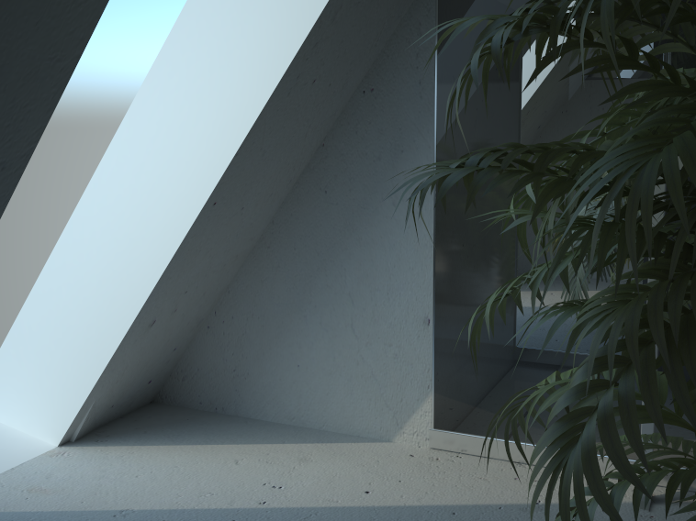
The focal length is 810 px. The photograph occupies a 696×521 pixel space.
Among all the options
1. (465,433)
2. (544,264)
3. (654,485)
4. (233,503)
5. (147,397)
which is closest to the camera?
(654,485)

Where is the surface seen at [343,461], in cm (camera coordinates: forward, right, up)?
(231, -1, -57)

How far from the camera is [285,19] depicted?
191 centimetres

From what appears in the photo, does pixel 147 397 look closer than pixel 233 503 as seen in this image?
No

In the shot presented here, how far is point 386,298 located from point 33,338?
1.04 m

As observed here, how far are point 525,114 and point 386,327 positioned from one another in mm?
736

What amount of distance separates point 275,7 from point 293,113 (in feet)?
0.97

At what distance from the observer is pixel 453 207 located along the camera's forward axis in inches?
89.1

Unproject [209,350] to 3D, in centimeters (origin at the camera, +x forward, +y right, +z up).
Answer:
(269, -45, -30)

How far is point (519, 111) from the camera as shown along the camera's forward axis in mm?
2146

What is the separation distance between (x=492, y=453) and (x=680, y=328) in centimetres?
164

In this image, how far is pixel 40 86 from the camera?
1.32 metres

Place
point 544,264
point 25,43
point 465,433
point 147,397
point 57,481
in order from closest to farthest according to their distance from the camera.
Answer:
point 544,264 < point 25,43 < point 57,481 < point 465,433 < point 147,397

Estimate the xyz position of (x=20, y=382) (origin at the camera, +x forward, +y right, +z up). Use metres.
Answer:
(2.46, -0.98, -0.37)

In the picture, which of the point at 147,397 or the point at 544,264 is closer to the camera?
the point at 544,264

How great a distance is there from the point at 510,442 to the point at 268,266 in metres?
0.90

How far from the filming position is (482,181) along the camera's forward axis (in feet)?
2.72

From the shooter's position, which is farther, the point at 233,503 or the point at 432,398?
the point at 432,398

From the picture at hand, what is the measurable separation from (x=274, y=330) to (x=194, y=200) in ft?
2.06

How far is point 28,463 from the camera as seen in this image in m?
2.31

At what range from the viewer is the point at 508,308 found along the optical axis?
2.24 m

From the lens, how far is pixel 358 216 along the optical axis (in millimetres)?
2391

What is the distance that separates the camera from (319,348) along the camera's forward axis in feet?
8.24
